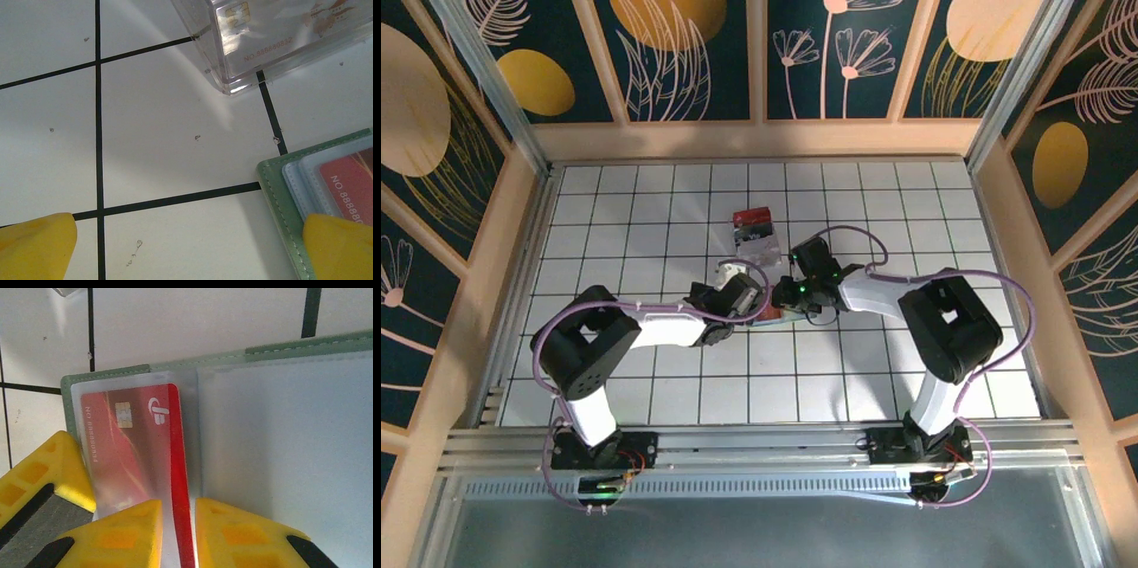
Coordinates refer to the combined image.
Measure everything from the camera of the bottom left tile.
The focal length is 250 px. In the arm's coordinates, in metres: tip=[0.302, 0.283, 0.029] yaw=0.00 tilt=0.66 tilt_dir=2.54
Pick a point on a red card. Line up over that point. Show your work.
Red card: pixel (129, 443)
Going straight down, the gripper lands at: (181, 508)
Offset right in the picture: about -0.026 m
Offset up in the picture: about 0.024 m
Picture right, in the arm's axes = (cos(yaw), sin(yaw)) = (cos(0.00), sin(0.00)) = (1.000, 0.000)
Picture up, in the arm's axes = (-sin(yaw), cos(yaw)) = (0.000, 1.000)
Move = offset right * picture right + offset up * picture up = -0.026 * (1.000, 0.000) + 0.024 * (0.000, 1.000) = (-0.026, 0.024) m
New position = tip + move = (0.302, 0.283) + (-0.026, 0.024) = (0.276, 0.307) m
Length of the move = sqrt((-0.026)^2 + 0.024^2) = 0.035 m
Lined up already (within 0.02 m)? 0.035 >= 0.02, so no
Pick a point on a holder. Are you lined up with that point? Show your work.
Holder: pixel (285, 443)
Going straight down, the gripper lands at: (181, 508)
Offset right in the picture: about 0.035 m
Offset up in the picture: about 0.028 m
Picture right, in the arm's axes = (cos(yaw), sin(yaw)) = (cos(0.00), sin(0.00)) = (1.000, 0.000)
Picture up, in the arm's axes = (-sin(yaw), cos(yaw)) = (0.000, 1.000)
Move = offset right * picture right + offset up * picture up = 0.035 * (1.000, 0.000) + 0.028 * (0.000, 1.000) = (0.035, 0.028) m
New position = tip + move = (0.302, 0.283) + (0.035, 0.028) = (0.337, 0.311) m
Length of the move = sqrt(0.035^2 + 0.028^2) = 0.045 m
Lined up (within 0.02 m)? 0.045 >= 0.02, so no
